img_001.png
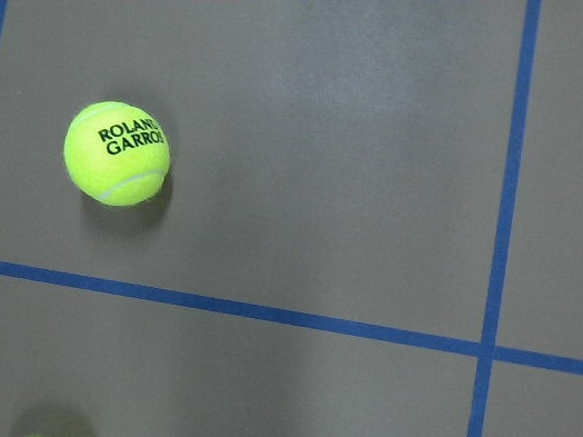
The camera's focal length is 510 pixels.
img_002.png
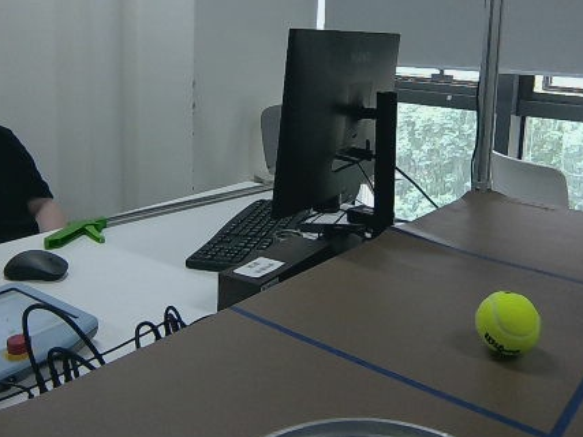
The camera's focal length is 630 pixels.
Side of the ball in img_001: left.
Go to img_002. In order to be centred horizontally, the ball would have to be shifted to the left.
